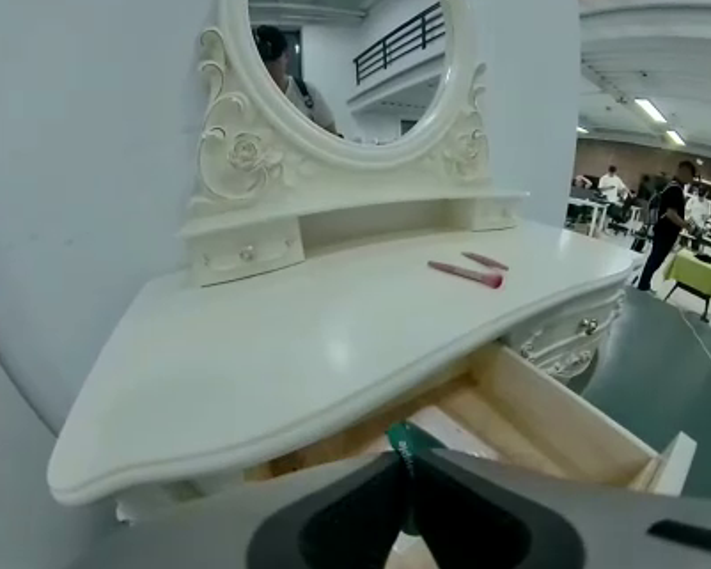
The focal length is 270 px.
Tell me which of the surface at (486, 408) and the surface at (640, 195) is more distant from the lens.
a: the surface at (486, 408) b: the surface at (640, 195)
b
How far into the scene is the surface at (339, 202), counting from the camera?
a: 0.446 m b: 0.271 m
a
Guess how far the surface at (428, 327) is from the lens.
a: 0.132 m b: 0.247 m c: 0.462 m
b
What's the 3D distance the surface at (197, 358) to the surface at (339, 202)?
a: 1.303 m b: 0.641 m c: 0.315 m d: 0.155 m
c
Does the surface at (245, 128) appear deeper in the image than the surface at (492, 431)?
a: Yes b: No
a
At what distance from the camera does the surface at (197, 358) appear?
a: 0.243 m b: 0.115 m
a
The surface at (245, 128) from the surface at (486, 408), distance?
a: 1.181 m b: 0.585 m
b
